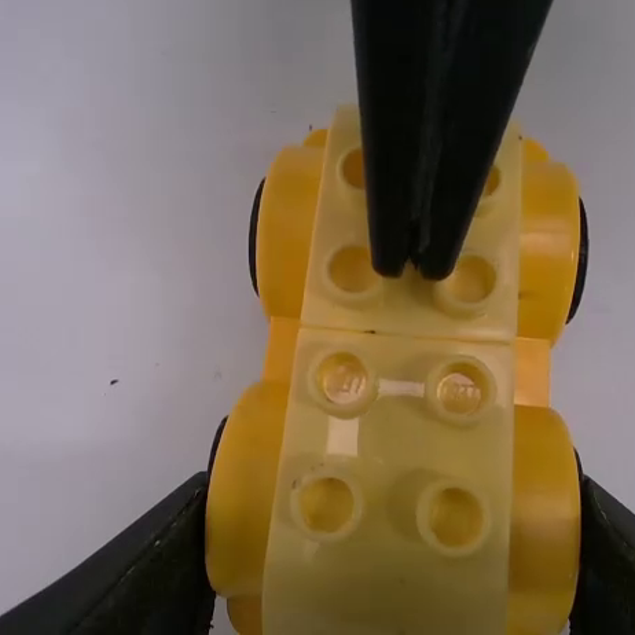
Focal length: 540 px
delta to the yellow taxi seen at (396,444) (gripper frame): 0.2 cm to the right, 2.6 cm up, 1.4 cm back
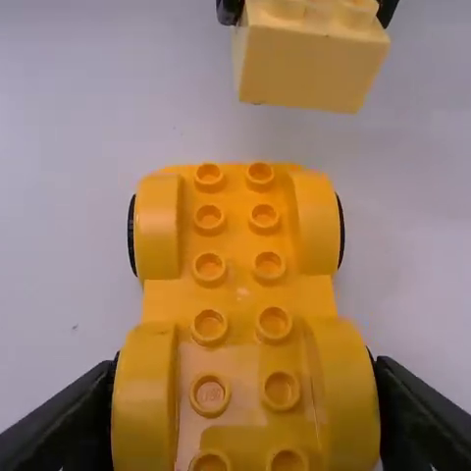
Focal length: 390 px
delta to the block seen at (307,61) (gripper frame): 1.4 cm to the right, 7.1 cm up, 2.7 cm forward
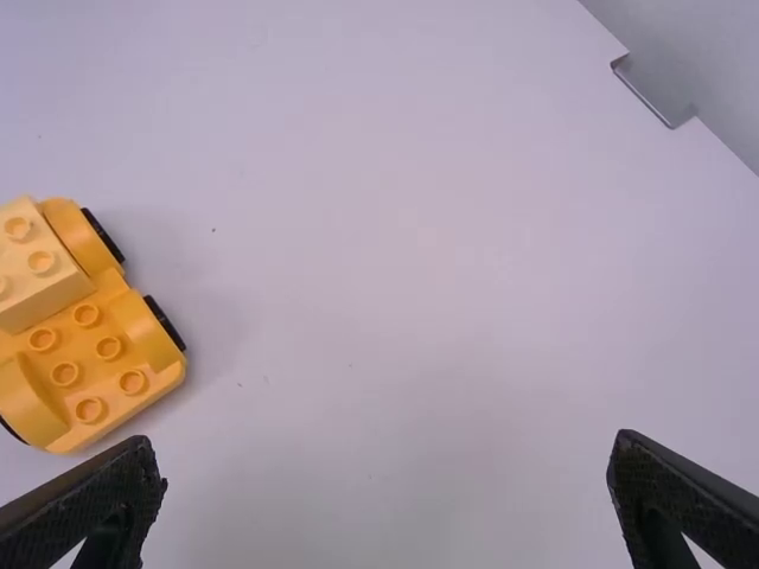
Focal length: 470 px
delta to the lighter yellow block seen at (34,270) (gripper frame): 11.8 cm to the left, 1.0 cm up, 7.2 cm forward
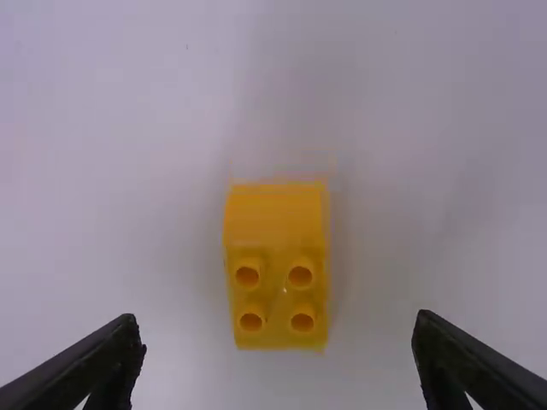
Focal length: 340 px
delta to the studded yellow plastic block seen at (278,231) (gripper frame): 0.0 cm to the right, 2.4 cm up, 1.5 cm forward
